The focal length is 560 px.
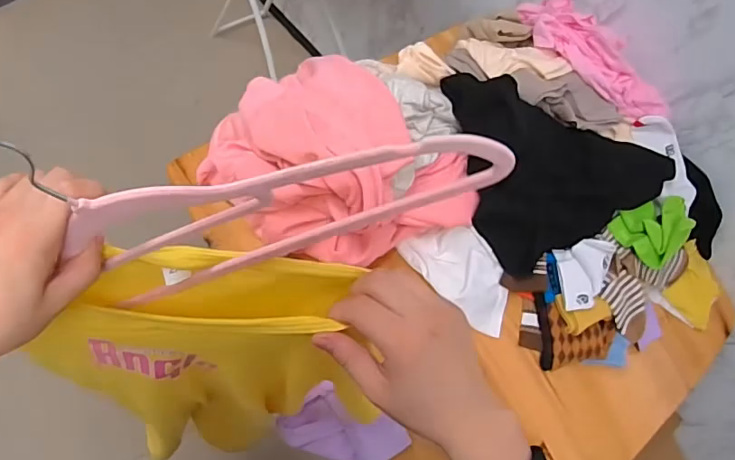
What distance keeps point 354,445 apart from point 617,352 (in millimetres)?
414

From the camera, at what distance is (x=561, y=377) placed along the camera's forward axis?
2.479 feet

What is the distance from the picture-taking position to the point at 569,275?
0.749m

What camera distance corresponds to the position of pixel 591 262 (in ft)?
2.460

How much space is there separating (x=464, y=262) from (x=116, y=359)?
1.613ft

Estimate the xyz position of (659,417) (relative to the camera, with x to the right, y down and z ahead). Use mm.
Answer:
(478, 277, 752)

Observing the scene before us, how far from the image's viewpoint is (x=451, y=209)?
0.756 meters

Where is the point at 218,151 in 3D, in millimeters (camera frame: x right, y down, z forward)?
(-199, -107, 727)

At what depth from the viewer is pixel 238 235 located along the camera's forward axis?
28.65 inches

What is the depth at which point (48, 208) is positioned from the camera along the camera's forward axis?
256 mm

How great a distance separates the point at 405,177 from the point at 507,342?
271 millimetres

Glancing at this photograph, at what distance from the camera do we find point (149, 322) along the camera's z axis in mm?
352

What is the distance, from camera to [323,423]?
0.653 meters

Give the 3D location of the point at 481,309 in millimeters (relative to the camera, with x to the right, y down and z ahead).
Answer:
(160, 106, 752)

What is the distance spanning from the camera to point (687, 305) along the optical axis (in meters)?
0.817

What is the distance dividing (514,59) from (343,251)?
39.4 cm
